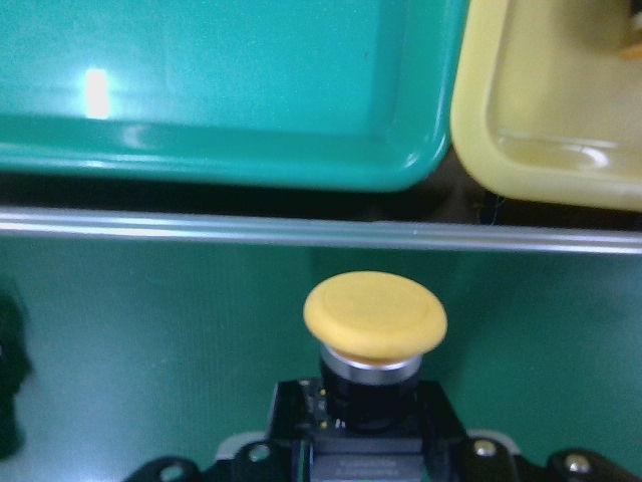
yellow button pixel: <376, 314>
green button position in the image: not visible
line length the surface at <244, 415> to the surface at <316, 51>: 6.5 inches
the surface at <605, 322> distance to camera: 7.5 inches
